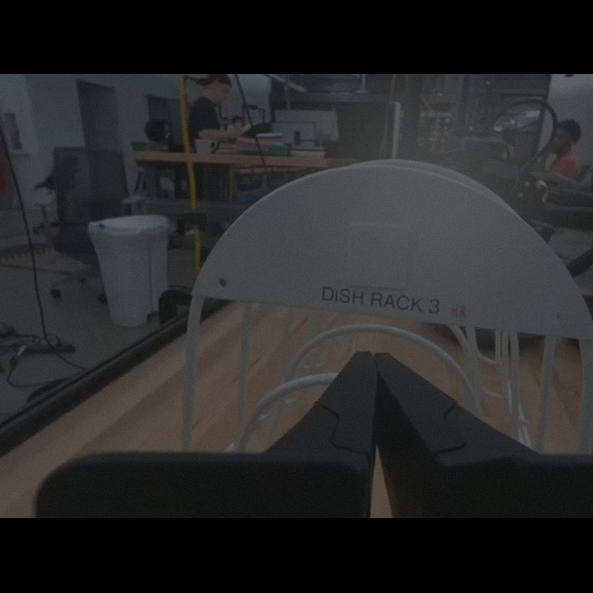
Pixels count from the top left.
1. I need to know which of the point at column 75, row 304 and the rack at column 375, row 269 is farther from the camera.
point at column 75, row 304
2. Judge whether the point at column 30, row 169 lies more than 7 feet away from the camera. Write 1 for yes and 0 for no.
1
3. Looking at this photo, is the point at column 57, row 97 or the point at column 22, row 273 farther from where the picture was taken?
point at column 57, row 97
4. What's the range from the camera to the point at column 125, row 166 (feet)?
11.5
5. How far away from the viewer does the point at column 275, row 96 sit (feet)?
12.9
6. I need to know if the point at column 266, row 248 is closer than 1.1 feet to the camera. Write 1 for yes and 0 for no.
1
